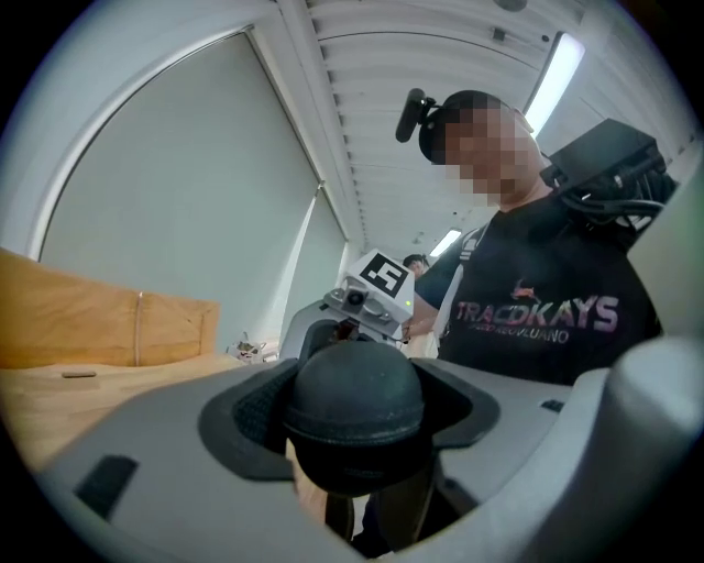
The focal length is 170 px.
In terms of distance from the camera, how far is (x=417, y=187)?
2129mm

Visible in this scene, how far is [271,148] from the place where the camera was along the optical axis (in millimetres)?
1058

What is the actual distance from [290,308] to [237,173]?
1451 mm

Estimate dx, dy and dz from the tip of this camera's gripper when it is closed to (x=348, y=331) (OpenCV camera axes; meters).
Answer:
(-0.013, 0.006, 0.076)

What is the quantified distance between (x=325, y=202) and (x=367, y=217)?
1.252m

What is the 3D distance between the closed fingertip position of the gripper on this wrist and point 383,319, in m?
0.085

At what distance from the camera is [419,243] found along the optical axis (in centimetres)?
370.8

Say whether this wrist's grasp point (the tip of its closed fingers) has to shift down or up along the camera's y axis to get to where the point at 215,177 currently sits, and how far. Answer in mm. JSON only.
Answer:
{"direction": "up", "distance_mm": 652}

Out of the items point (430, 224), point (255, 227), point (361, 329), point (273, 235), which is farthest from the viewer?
point (430, 224)

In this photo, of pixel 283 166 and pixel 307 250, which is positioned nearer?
pixel 283 166

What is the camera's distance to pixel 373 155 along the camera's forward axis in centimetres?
178.4

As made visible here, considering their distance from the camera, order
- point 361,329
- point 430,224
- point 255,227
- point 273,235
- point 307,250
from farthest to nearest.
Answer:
point 430,224 → point 307,250 → point 273,235 → point 255,227 → point 361,329

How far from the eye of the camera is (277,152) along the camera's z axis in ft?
3.728

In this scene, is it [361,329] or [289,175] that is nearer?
[361,329]

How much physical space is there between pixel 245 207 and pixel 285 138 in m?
0.793

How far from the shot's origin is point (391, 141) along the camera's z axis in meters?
1.518

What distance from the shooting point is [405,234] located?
11.579 ft

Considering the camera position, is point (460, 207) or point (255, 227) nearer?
point (255, 227)

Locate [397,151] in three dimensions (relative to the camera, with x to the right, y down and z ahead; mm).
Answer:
(531, -1523, 1631)

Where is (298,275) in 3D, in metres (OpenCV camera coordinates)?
(-0.648, -0.053, 1.934)

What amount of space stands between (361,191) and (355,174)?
1.292 feet

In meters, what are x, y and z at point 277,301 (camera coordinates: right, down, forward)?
(-0.771, 0.227, 1.613)

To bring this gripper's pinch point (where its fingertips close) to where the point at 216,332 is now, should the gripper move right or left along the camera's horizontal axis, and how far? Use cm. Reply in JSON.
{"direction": "left", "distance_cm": 71.3}

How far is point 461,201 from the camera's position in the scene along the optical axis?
2.110 meters

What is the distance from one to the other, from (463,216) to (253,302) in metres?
3.184

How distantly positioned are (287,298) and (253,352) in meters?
0.750

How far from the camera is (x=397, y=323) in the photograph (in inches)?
7.85
